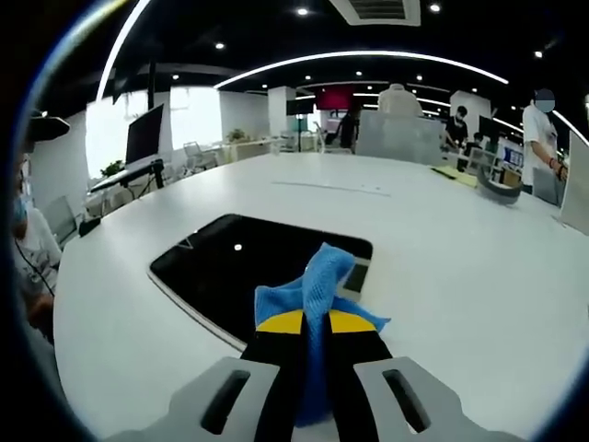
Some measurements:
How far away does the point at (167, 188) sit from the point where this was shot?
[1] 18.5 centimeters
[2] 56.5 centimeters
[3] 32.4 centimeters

[2] 56.5 centimeters

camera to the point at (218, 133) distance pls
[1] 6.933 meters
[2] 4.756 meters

[2] 4.756 meters

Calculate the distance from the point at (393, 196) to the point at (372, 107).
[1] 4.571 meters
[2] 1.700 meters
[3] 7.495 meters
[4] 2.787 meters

[3] 7.495 meters

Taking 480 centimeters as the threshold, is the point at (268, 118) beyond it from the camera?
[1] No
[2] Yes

[2] Yes

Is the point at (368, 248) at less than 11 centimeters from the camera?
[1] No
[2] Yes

[1] No

